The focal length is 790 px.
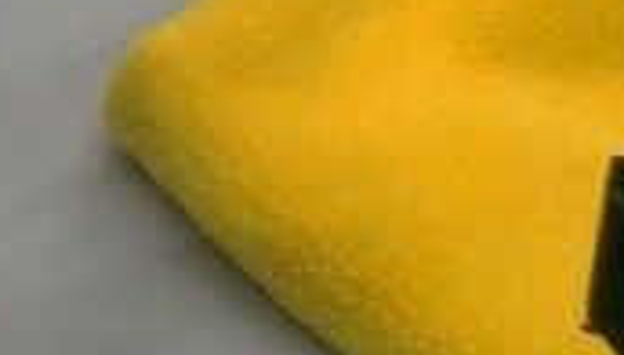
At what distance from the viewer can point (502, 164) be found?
0.188 metres

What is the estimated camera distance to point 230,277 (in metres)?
0.163

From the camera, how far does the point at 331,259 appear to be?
0.521 feet

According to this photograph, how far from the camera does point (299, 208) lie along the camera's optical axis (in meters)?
0.162

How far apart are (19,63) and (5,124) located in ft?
0.058

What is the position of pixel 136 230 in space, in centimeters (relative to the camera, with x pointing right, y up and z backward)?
(-3.7, -1.1, -16.2)

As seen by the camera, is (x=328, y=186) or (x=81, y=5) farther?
(x=81, y=5)

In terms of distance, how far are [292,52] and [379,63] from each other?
0.023m

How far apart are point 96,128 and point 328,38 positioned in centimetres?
5.8

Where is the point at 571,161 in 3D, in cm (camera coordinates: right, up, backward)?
(6.0, 0.4, -19.6)

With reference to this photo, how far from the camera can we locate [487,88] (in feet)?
0.658

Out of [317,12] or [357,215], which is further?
[317,12]

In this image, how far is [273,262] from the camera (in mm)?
158

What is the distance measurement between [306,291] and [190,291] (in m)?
0.023

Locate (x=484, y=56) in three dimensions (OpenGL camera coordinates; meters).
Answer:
(0.042, 0.031, -0.204)

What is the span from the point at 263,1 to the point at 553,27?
0.079m

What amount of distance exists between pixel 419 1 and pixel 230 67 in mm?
56

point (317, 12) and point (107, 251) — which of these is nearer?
point (107, 251)

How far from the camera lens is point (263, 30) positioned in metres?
0.179

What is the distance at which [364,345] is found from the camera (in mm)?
158

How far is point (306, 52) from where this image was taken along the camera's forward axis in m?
0.183
